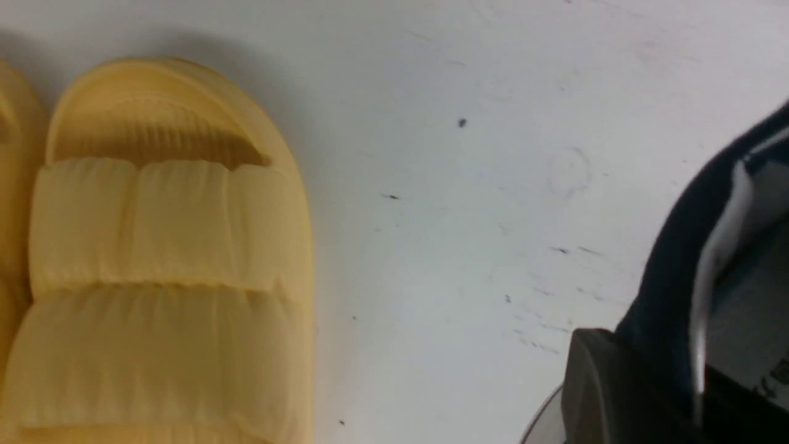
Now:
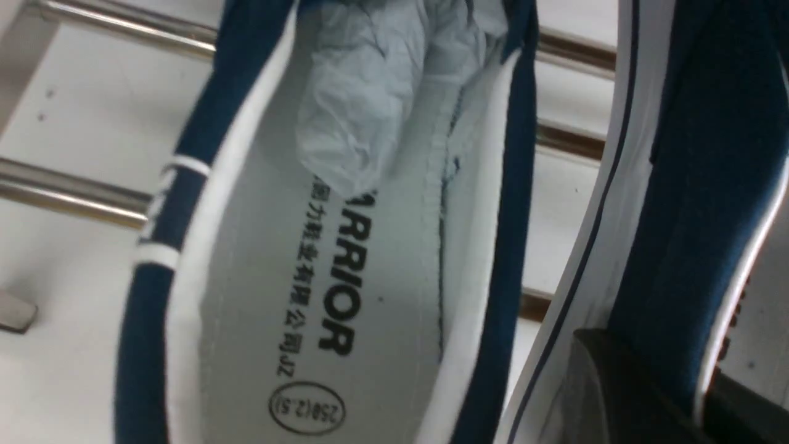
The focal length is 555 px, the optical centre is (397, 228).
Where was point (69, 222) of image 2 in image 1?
out of view
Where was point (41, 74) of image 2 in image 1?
out of view
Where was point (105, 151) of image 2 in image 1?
out of view
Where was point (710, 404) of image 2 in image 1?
on the gripper
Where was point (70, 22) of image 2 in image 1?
out of view
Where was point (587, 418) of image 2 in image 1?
on the gripper
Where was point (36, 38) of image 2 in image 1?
out of view
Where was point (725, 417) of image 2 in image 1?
on the gripper
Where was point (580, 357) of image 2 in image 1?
on the gripper
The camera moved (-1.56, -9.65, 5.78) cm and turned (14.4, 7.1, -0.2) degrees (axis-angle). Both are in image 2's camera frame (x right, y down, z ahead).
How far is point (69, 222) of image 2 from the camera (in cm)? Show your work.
Match in image 1: out of view, so can't triangulate
Depth ~ 23.1 cm
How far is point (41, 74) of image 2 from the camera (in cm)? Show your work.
Match in image 1: out of view, so can't triangulate
Depth ~ 25.0 cm
